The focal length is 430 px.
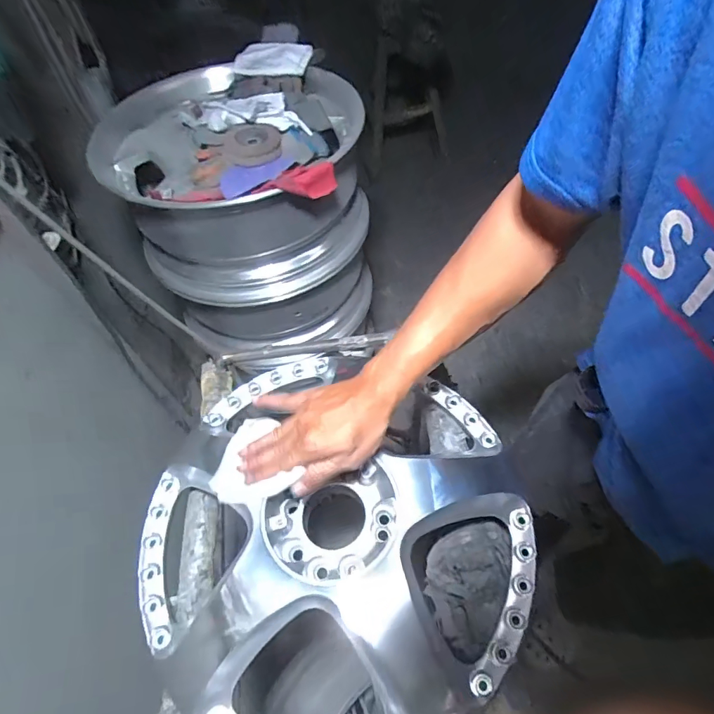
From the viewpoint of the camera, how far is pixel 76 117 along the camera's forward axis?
927 millimetres

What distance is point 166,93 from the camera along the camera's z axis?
0.810 metres

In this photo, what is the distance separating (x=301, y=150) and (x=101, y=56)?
55.7 cm

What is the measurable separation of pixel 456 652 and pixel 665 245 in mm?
404

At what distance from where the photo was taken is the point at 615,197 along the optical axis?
27.7cm

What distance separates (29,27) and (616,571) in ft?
5.145

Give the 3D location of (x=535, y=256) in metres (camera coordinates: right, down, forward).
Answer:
(0.160, -0.091, 0.384)

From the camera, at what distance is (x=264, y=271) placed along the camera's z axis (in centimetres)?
77.1

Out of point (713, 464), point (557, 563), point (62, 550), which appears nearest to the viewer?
point (713, 464)

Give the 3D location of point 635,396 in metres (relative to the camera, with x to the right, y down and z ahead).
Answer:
(0.219, 0.031, 0.335)

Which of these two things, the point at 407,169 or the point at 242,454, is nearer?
the point at 242,454

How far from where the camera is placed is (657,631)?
0.849 meters

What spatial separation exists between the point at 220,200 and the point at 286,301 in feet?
0.761

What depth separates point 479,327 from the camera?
416mm

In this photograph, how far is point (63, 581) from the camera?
0.670 metres

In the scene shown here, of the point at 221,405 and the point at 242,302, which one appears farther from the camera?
the point at 242,302

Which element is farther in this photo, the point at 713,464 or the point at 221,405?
the point at 221,405

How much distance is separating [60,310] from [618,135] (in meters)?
0.748

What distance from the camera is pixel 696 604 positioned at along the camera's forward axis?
0.844m

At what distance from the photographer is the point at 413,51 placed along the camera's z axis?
4.109 feet

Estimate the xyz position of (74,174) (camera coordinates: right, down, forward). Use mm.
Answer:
(-655, -422, 989)

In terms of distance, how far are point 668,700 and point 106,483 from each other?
0.776m

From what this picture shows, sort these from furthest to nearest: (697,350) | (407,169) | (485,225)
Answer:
(407,169)
(485,225)
(697,350)
